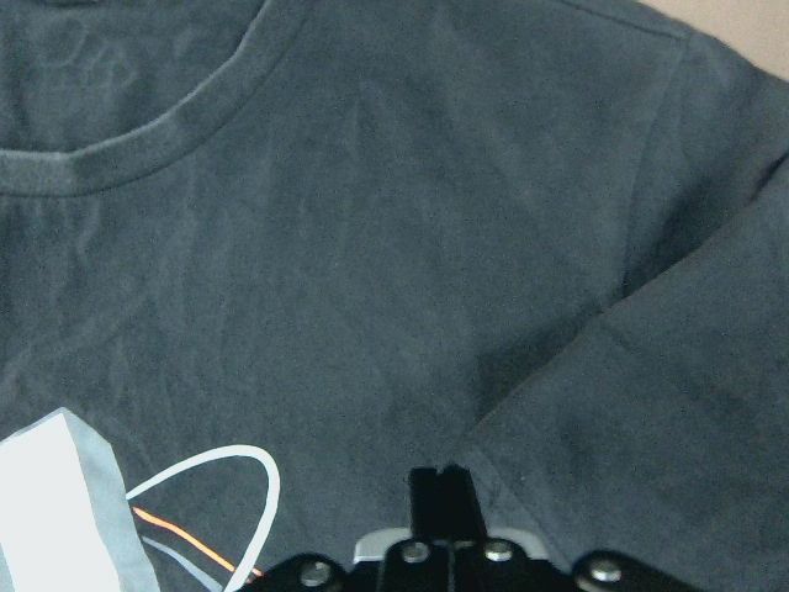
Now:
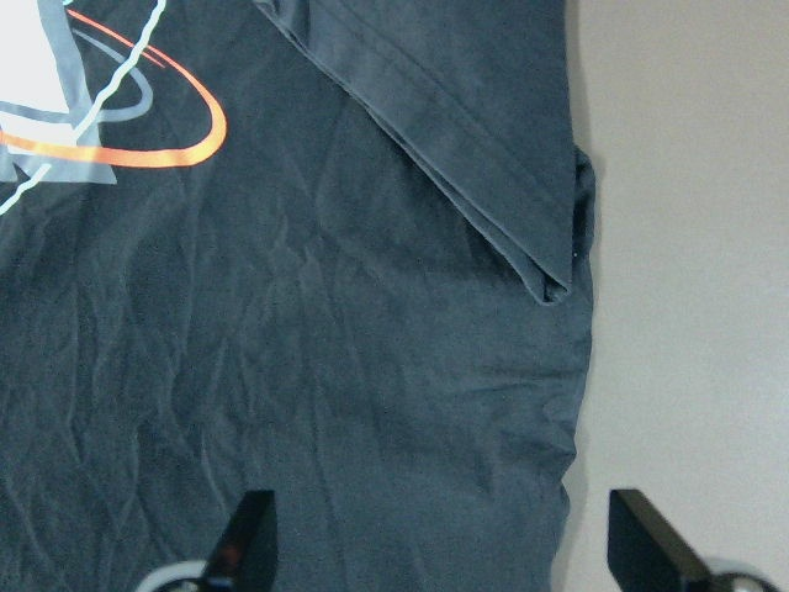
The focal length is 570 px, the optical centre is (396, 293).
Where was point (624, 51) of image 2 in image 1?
out of view
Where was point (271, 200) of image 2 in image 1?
out of view
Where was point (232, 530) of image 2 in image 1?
on the gripper
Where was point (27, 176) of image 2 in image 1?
out of view
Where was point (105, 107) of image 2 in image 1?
out of view
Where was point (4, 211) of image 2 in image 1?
out of view
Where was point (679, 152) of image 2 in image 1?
out of view
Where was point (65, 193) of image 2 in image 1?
out of view
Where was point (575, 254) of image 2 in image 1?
out of view
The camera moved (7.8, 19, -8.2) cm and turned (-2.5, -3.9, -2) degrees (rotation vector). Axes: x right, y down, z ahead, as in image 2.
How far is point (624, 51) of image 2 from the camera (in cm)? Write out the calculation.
Match in image 1: out of view, so can't triangulate
Depth by eye ~ 24.2 cm
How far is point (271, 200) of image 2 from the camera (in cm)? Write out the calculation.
Match in image 1: out of view, so can't triangulate
Depth by eye ~ 25.4 cm
